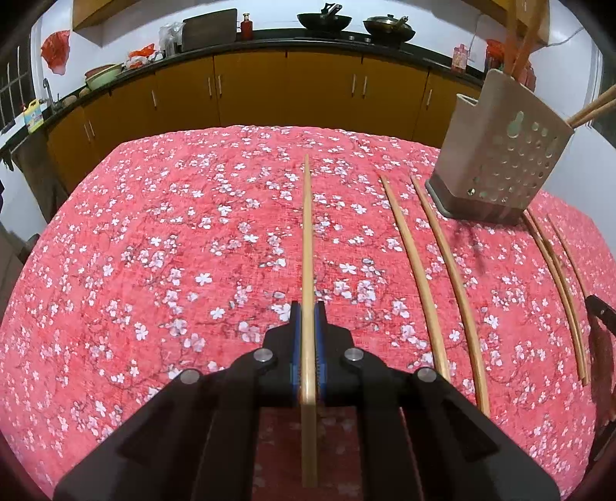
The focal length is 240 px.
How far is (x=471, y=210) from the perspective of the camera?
185 mm

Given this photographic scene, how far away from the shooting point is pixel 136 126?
3.467 feet

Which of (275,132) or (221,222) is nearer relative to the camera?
(221,222)

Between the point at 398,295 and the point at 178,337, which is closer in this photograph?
the point at 178,337

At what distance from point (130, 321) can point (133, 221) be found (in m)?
0.099

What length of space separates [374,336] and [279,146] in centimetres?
22.1

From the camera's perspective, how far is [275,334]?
0.302ft

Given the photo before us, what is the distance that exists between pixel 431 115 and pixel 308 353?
146.3cm

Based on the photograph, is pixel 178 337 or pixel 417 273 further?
pixel 417 273

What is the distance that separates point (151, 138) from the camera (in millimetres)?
283

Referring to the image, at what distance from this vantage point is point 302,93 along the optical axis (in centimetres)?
103.2

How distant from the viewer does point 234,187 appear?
0.199 metres

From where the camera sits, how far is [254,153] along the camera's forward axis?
0.238 meters

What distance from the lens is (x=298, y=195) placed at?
19.5 cm

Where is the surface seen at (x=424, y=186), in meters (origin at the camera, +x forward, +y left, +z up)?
(0.219, -0.122, 0.067)

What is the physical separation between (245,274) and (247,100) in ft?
4.096

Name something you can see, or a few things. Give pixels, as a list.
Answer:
- perforated beige utensil holder (504,153)
- cutting board (210,28)
- red bottle (246,25)

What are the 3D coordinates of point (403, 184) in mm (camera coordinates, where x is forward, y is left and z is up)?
(218, -97, 68)
